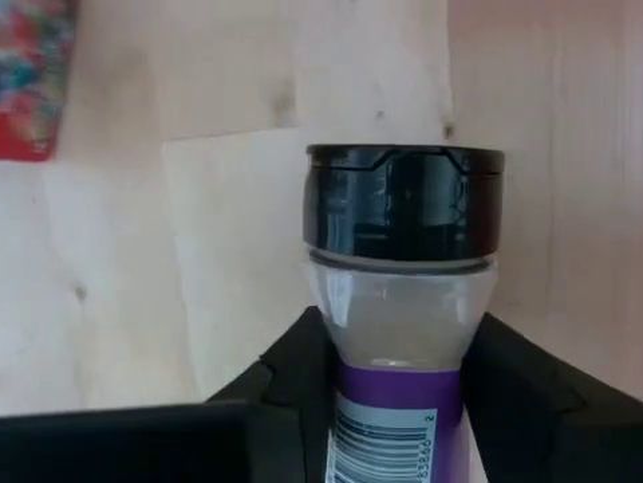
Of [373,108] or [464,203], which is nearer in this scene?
[464,203]

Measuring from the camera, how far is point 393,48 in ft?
0.41

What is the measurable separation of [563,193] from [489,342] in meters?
0.06

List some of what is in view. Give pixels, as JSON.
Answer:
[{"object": "small clear bottle", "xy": [401, 309]}]

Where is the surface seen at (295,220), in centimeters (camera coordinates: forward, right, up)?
(13.8, -0.8, 0.6)

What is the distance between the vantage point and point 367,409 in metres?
0.08

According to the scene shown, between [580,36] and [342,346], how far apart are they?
0.10 meters

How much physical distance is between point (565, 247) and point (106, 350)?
0.519ft

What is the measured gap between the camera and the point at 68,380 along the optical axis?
0.17m

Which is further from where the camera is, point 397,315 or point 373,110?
point 373,110

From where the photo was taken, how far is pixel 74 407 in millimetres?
168

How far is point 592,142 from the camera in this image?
0.380 ft

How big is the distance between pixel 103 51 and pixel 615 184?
161 millimetres

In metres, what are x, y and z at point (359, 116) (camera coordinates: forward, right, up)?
(0.129, 0.012, 0.037)

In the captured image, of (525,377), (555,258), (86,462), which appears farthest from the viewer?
(555,258)

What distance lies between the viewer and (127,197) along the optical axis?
0.15 meters

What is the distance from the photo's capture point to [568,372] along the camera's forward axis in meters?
0.07

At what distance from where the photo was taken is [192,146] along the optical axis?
0.14 metres
